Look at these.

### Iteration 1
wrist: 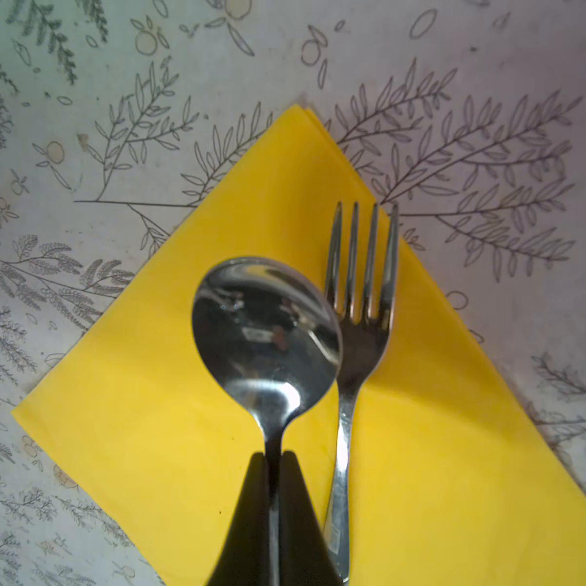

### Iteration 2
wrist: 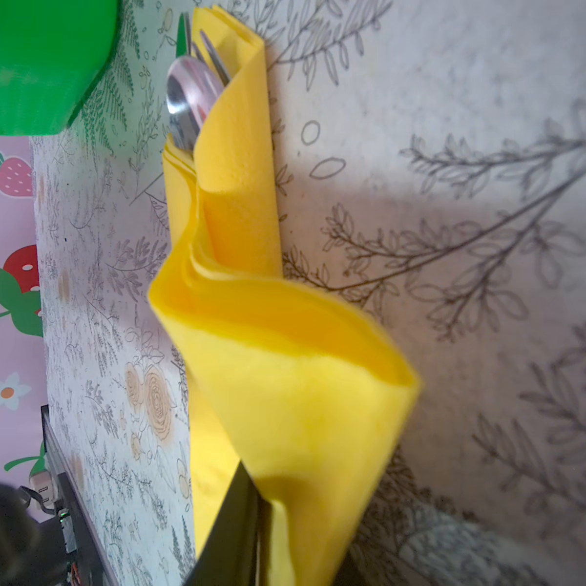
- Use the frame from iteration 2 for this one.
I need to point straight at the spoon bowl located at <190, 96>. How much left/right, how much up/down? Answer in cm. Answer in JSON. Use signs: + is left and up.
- {"left_cm": 2.3, "up_cm": 9.0}
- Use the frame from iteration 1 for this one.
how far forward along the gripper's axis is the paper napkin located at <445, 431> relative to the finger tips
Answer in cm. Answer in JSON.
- {"result_cm": 1.7}
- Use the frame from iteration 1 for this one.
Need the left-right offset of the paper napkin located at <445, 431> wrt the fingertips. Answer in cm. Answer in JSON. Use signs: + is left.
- {"left_cm": -5.9}
